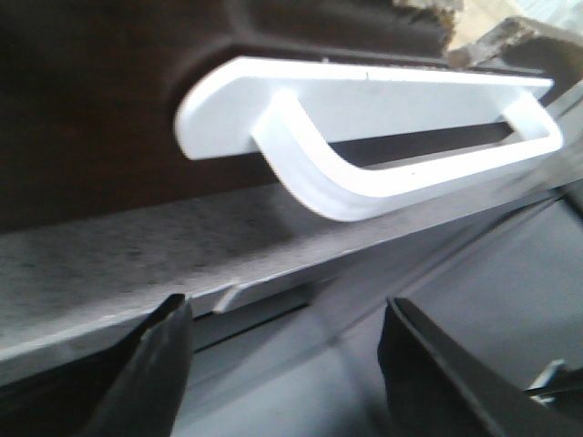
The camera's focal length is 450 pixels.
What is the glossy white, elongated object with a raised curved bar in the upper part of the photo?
A white handle
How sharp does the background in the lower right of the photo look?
Blurry and out of focus
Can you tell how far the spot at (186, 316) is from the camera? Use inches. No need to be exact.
4 inches
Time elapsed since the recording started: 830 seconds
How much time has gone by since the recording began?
830 seconds have gone by since the recording began.
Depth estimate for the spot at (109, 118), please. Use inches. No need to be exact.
3 inches
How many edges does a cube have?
Twelve edges
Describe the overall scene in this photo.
A close view shows a white handle attached to a dark brown surface, with a grey strip running beneath it. Two dark gripper fingers poke in from the bottom edge, and the area beyond them is a blurry grey.
